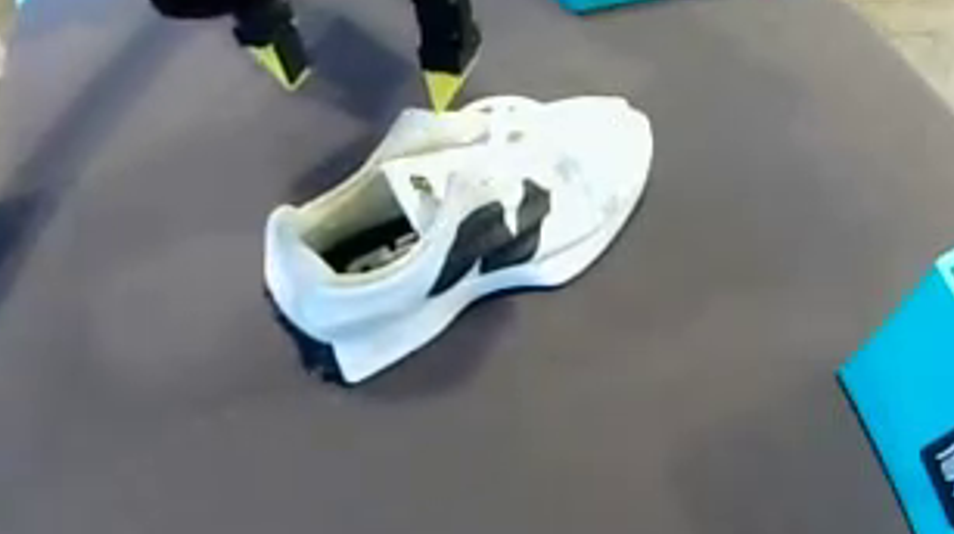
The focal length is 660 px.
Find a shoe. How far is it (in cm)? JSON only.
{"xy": [452, 228], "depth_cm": 36.7}
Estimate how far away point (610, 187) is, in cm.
40.7
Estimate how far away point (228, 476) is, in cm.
42.0
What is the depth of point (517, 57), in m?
0.537
